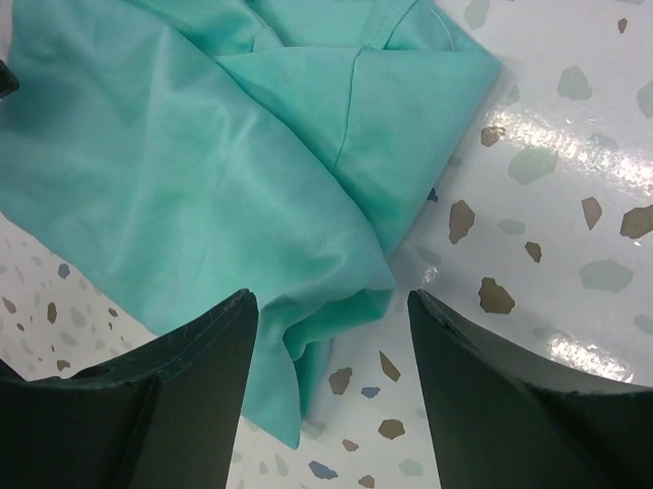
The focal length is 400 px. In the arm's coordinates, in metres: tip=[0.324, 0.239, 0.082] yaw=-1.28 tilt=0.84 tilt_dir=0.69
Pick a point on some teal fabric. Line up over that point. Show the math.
Teal fabric: at (200, 150)
Spot straight below the gripper: (341, 293)
Error right in the picture ≈ -0.086 m
Error up in the picture ≈ 0.062 m
Picture right, in the arm's axes = (cos(yaw), sin(yaw)) = (cos(-1.28), sin(-1.28)) = (0.287, -0.958)
Picture up, in the arm's axes = (-sin(yaw), cos(yaw)) = (0.958, 0.287)
Move = error right * picture right + error up * picture up = -0.086 * (0.287, -0.958) + 0.062 * (0.958, 0.287) = (0.035, 0.100) m
Goal = tip + move = (0.324, 0.239) + (0.035, 0.100) = (0.359, 0.339) m
Distance to move = sqrt(0.035^2 + 0.100^2) = 0.106 m
Lined up already (within 0.02 m)? 0.106 >= 0.02, so no
